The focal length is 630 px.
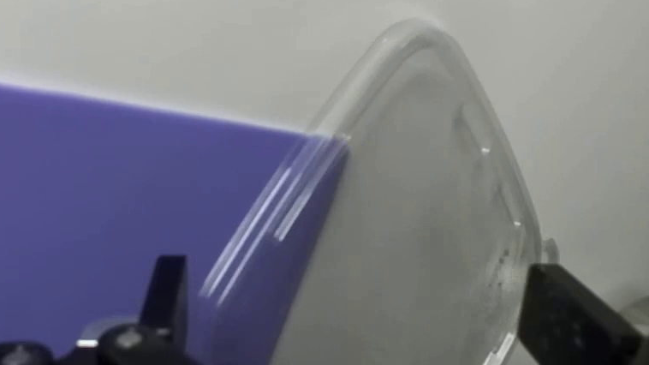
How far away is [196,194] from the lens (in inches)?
7.12

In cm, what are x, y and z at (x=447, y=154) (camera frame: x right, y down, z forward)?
(4.5, -1.0, 24.5)

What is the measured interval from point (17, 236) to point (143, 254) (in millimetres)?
37

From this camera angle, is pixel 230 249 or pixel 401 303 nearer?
pixel 230 249

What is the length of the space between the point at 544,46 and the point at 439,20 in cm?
5.9

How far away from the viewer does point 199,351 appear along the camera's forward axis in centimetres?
20.7

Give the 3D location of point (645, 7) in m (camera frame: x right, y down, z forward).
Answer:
(0.130, -0.071, 0.282)

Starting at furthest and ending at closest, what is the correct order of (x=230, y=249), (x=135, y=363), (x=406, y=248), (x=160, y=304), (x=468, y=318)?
1. (x=468, y=318)
2. (x=406, y=248)
3. (x=230, y=249)
4. (x=160, y=304)
5. (x=135, y=363)

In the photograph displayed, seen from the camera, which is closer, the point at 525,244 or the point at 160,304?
the point at 160,304

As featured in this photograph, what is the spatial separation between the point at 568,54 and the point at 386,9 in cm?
10.0

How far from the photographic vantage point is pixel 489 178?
0.880 ft

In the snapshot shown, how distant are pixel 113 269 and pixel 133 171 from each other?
31mm

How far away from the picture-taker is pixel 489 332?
0.325 meters

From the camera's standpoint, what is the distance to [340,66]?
0.196 metres

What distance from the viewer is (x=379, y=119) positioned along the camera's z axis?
215 millimetres

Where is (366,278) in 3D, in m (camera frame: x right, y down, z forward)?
(0.016, 0.038, 0.249)

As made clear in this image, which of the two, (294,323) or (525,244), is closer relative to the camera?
(294,323)

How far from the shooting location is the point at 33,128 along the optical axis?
0.144 metres

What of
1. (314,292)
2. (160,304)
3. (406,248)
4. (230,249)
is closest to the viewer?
(160,304)

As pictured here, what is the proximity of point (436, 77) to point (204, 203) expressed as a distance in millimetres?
93

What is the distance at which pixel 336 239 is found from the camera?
228 mm

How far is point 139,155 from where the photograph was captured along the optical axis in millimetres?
164

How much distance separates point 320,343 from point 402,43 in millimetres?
119
